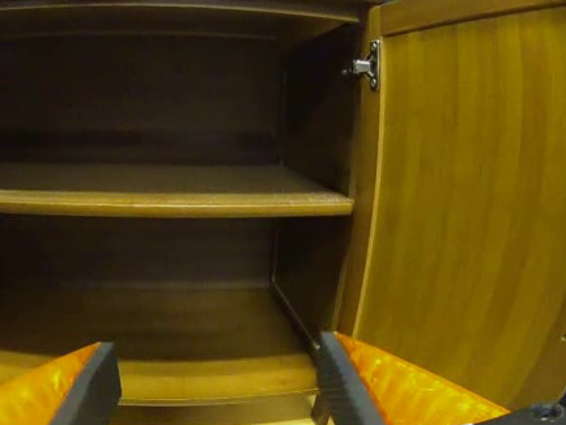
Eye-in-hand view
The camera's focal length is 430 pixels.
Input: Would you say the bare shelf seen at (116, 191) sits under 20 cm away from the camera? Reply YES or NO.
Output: NO
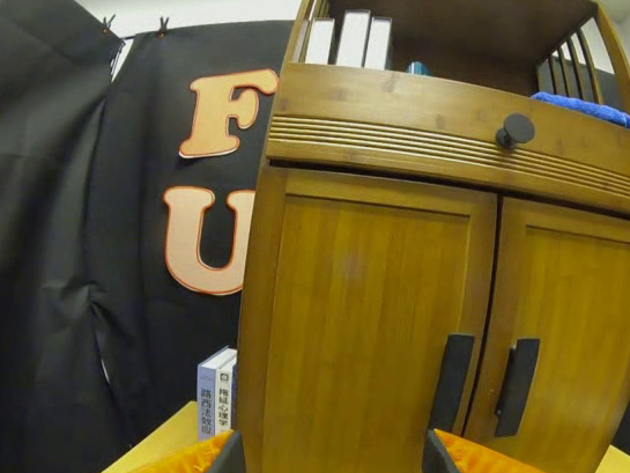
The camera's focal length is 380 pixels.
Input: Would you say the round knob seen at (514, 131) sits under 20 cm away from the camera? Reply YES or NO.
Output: NO
